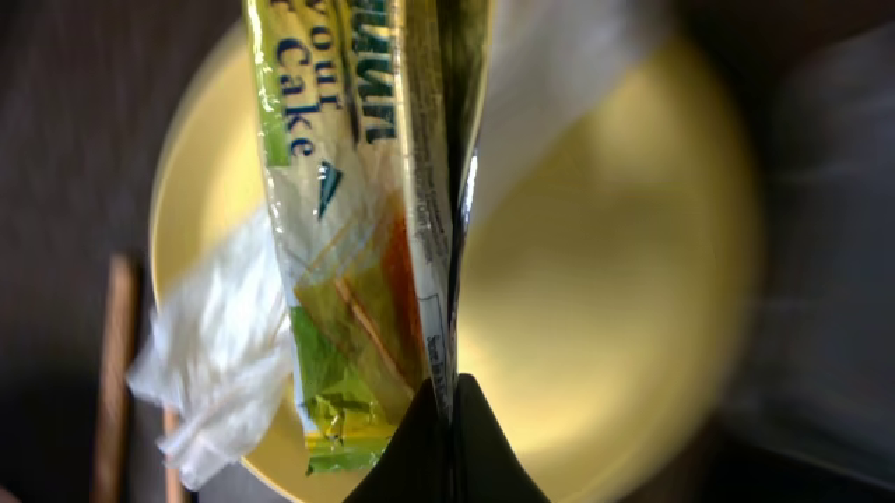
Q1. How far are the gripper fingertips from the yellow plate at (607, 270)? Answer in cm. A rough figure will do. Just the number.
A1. 9

